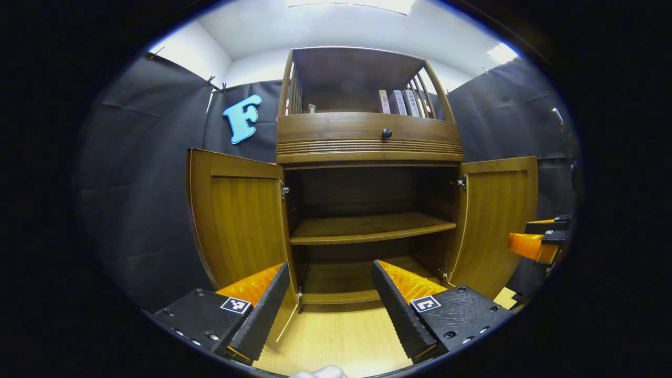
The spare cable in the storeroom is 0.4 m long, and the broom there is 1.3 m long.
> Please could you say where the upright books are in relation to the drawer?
The books are in the open compartment just above the drawer, towards its right side.
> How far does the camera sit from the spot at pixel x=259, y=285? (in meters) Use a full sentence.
Relative to the camera, the spot at pixel x=259, y=285 sits at a depth of 0.099 metres.
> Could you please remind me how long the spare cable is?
0.4 m
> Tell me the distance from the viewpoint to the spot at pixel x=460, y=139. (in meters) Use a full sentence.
The scene depth at the spot at pixel x=460, y=139 is 0.392 metres.
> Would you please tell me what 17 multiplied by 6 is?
17 multiplied by 6 is 102.
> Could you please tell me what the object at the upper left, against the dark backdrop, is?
It is a light blue letter F.
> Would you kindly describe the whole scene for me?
A brown wooden cabinet stands with its two lower doors wide open, showing empty shelves inside. Above them are a closed drawer and an open compartment holding a few books, and dark sheets cover the surrounding walls. Two black and orange gripper fingers reach in from the bottom of the view.
